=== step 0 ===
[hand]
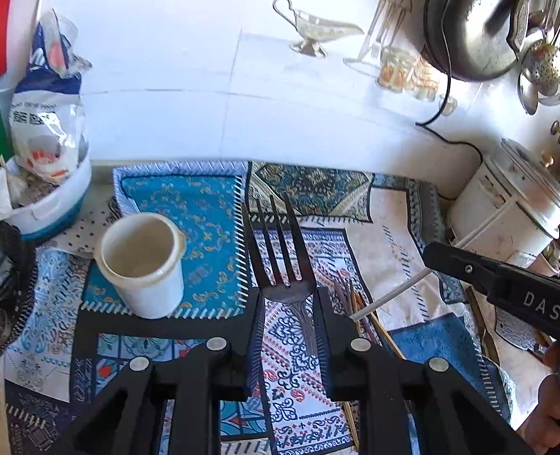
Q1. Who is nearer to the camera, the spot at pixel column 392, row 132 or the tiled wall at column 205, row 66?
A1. It's the tiled wall at column 205, row 66.

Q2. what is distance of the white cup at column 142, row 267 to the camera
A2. Around 25.8 centimeters.

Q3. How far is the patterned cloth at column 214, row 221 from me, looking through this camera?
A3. About 39.1 centimeters from the camera.

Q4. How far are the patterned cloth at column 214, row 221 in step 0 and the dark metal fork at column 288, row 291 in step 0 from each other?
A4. Straight line: 29.4 centimeters.

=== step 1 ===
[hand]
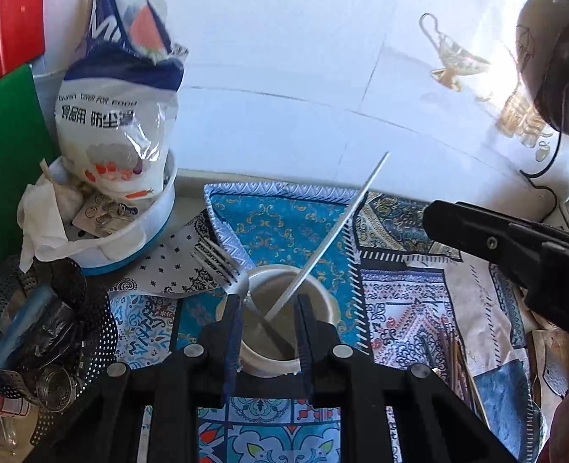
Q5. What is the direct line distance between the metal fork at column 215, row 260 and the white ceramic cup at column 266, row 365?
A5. Around 16.7 centimeters.

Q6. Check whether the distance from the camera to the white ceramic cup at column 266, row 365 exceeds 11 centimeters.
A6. Yep

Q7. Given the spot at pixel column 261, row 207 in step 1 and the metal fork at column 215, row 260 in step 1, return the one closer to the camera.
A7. The metal fork at column 215, row 260 in step 1 sits closer.

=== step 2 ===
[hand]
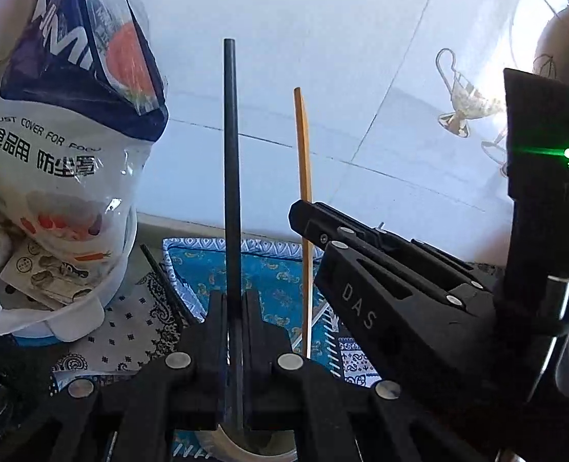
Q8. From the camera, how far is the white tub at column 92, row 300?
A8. Looks like 19.7 centimeters.

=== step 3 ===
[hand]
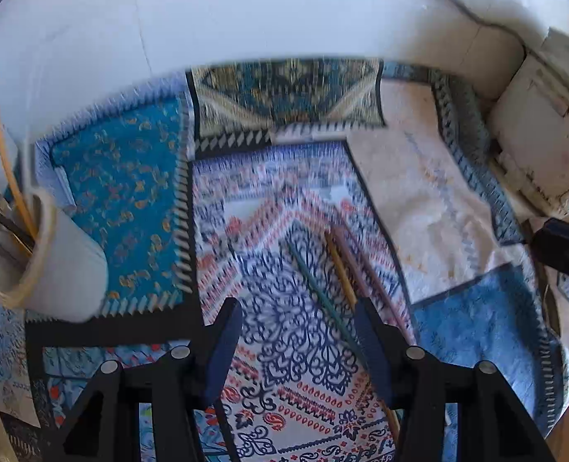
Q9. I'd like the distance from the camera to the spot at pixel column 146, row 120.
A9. Around 26.7 centimeters.

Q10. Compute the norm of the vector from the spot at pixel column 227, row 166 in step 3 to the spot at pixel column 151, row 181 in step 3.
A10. Around 8.2 centimeters.

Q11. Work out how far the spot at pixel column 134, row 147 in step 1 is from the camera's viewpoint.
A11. 19.0 centimeters or so.

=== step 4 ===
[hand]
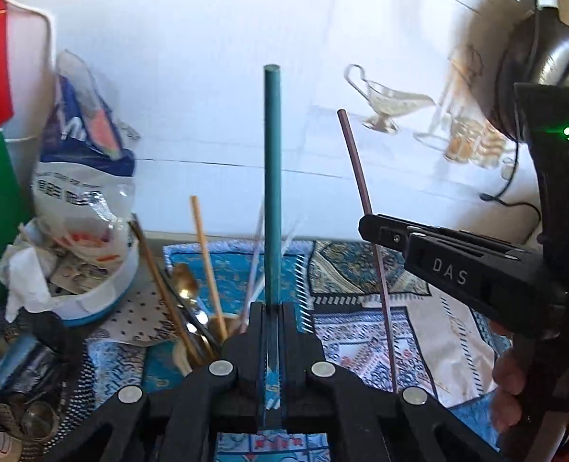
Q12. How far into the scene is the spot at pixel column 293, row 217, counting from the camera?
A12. That's 44.2 centimeters.

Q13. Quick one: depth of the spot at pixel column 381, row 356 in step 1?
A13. 27.2 centimeters or so.

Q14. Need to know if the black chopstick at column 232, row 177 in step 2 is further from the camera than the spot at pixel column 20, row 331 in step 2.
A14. Nope

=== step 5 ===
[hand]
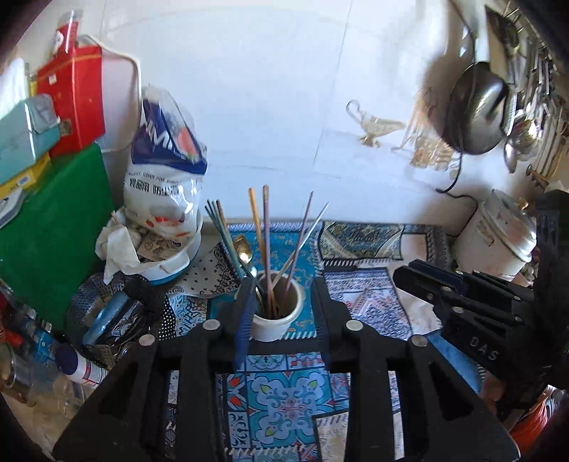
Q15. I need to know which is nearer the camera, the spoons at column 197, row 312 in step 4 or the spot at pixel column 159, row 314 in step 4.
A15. The spoons at column 197, row 312 in step 4 is closer to the camera.

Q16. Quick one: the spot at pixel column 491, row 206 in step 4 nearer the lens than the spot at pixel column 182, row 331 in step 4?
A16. Nope

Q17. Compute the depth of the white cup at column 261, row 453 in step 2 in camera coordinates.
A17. Maybe 17.5 centimeters.

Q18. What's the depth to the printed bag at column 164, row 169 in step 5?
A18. About 27.0 centimeters.

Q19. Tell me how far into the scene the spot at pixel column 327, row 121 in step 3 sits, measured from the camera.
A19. I'd estimate 28.8 centimeters.

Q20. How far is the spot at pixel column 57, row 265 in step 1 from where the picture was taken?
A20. I'd say 18.5 centimeters.

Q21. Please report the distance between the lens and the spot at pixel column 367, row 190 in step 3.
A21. The depth is 24.6 centimeters.

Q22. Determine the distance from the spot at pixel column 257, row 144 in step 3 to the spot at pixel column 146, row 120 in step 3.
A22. About 15.5 centimeters, straight-line.

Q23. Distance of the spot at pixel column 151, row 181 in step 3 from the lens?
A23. The spot at pixel column 151, row 181 in step 3 sits about 23.6 centimeters away.

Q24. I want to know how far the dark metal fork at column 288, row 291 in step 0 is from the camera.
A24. It's 12.0 centimeters away.

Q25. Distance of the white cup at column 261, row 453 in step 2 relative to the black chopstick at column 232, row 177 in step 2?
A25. About 18.0 centimeters apart.

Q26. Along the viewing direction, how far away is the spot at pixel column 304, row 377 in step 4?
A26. Estimated at 7.5 centimeters.

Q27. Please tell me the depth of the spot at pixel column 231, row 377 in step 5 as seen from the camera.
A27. Around 27.1 centimeters.

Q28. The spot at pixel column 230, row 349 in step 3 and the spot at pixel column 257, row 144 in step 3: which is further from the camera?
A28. Probably the spot at pixel column 257, row 144 in step 3.

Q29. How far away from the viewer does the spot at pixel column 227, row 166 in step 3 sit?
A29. Maybe 24.8 centimeters.

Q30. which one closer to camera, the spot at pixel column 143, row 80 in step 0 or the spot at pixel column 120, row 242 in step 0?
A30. The spot at pixel column 120, row 242 in step 0 is closer.

